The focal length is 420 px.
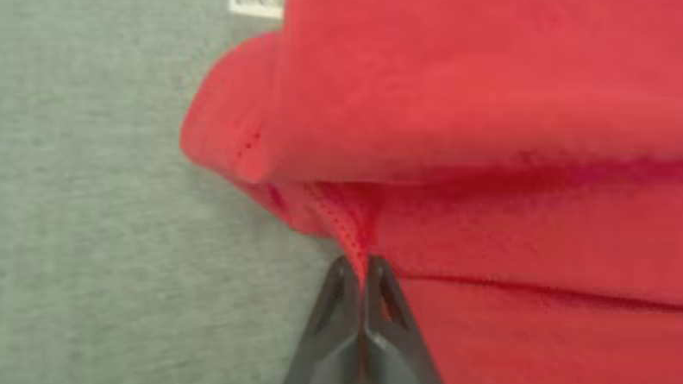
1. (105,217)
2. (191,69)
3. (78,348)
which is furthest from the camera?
(191,69)

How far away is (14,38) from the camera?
0.13 meters

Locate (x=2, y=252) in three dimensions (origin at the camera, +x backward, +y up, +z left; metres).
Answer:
(-0.085, -0.012, 0.071)

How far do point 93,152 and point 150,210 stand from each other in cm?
2.5

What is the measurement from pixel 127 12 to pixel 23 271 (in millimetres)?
97

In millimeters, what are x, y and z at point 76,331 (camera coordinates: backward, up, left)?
(-76, -26, 51)

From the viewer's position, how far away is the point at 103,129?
4.40 inches

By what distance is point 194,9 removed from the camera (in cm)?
15.2

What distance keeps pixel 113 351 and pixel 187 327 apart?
1.4cm

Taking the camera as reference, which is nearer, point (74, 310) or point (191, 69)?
point (74, 310)

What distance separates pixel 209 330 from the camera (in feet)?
0.26

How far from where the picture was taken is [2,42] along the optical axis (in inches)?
5.04

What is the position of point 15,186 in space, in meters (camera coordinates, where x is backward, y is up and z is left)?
(-0.097, 0.001, 0.076)

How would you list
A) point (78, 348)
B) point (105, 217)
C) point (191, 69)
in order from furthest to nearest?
point (191, 69)
point (105, 217)
point (78, 348)

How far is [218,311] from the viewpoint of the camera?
0.08m

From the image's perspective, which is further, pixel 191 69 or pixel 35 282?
pixel 191 69

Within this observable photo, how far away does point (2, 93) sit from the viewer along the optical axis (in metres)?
0.12

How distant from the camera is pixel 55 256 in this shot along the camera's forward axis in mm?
85

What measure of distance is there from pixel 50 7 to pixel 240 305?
124 millimetres

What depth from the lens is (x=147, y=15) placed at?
0.478 ft

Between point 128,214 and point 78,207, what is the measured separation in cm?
1.1

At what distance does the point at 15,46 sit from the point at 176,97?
5.2cm

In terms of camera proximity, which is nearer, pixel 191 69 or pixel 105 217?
pixel 105 217
